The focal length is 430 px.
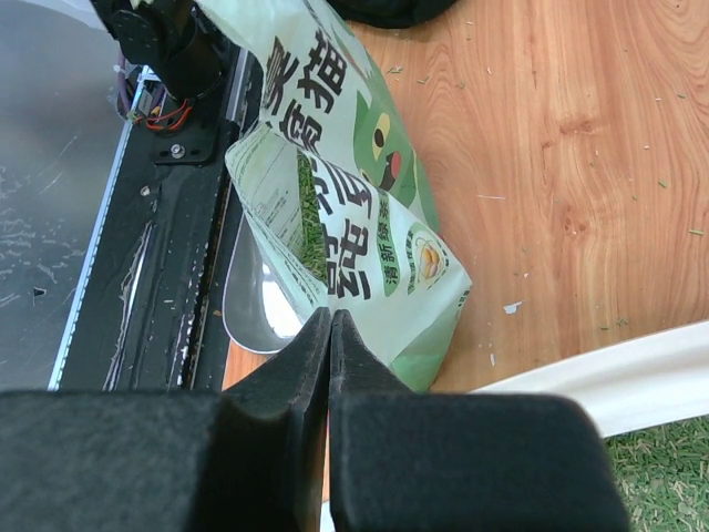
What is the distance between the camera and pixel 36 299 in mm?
415

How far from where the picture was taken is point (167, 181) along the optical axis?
42.7 cm

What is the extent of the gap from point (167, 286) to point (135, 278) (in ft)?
0.113

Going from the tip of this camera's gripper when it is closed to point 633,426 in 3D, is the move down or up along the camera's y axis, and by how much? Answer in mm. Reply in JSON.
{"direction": "down", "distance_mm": 51}

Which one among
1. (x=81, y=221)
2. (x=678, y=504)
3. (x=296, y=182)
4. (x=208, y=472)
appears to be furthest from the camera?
(x=81, y=221)

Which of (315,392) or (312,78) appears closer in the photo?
(315,392)

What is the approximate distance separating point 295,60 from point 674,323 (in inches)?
12.10

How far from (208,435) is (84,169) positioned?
518 mm

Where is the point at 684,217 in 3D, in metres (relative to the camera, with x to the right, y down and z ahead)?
(0.251, -0.034, 0.321)

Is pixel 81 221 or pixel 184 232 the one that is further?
pixel 81 221

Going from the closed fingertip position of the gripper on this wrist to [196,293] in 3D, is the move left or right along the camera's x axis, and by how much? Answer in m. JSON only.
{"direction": "left", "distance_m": 0.132}

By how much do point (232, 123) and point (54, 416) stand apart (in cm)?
44.8

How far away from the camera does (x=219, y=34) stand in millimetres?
471

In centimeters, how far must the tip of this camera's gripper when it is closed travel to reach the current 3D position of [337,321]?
2.0

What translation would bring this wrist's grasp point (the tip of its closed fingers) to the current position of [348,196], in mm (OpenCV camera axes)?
(5, -47, 29)

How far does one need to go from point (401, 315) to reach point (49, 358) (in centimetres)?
35.8

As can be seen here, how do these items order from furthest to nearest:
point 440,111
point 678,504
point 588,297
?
1. point 440,111
2. point 588,297
3. point 678,504

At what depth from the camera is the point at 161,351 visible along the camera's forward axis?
0.373 metres

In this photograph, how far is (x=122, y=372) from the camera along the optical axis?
1.224 ft

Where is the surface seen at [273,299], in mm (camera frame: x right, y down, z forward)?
(-65, 31, 361)

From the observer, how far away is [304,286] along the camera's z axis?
6.24 inches

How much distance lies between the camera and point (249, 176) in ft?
0.514

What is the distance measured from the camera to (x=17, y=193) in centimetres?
46.5

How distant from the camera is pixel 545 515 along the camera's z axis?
28 mm

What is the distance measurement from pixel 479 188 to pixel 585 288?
0.114 meters

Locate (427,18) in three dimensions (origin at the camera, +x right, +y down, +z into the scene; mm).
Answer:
(73, -236, 413)

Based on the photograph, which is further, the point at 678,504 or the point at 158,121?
the point at 158,121
